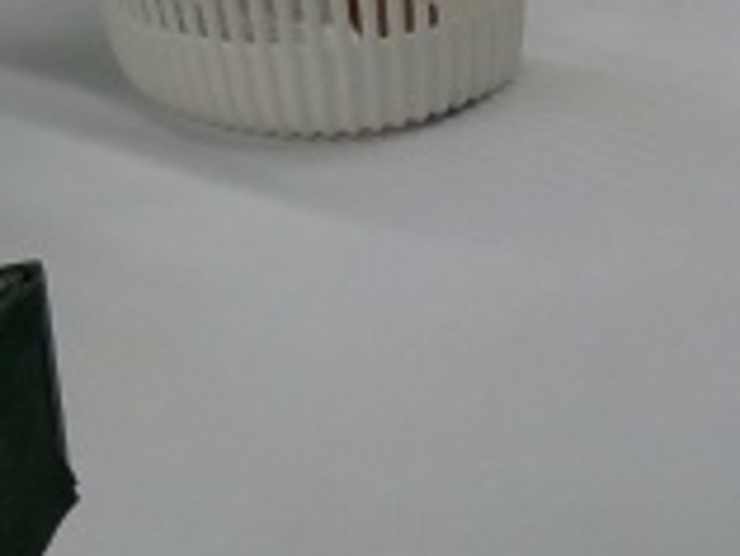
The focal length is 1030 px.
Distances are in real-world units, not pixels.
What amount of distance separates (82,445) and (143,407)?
0.014 metres

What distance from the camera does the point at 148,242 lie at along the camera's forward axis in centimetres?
27.2

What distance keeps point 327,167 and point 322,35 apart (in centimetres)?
3.8

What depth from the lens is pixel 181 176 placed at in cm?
30.2

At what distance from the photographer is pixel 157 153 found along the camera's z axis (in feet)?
1.035

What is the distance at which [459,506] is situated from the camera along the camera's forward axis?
18.5 cm

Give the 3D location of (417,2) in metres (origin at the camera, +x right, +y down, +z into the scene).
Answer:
(0.014, -0.079, 0.291)

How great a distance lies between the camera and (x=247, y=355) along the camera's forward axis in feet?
0.749

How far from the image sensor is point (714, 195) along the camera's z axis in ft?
0.869

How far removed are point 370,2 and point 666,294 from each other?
119mm

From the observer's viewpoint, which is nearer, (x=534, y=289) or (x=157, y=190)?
(x=534, y=289)

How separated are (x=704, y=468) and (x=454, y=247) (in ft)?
0.302

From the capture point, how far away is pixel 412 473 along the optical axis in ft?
0.634

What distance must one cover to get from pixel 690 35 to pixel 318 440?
0.761 feet

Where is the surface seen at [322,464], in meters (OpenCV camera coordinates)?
(-0.008, 0.035, 0.197)

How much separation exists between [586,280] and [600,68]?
0.127 metres

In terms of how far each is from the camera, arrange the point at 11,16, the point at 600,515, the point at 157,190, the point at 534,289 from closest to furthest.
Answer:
the point at 600,515
the point at 534,289
the point at 157,190
the point at 11,16

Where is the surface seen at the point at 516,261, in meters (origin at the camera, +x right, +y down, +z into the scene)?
(0.036, -0.004, 0.249)

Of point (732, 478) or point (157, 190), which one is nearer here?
point (732, 478)

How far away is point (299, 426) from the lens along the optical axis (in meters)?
0.207

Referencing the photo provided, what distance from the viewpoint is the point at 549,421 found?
20.0 centimetres

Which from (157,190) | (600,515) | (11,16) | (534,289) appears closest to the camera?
(600,515)
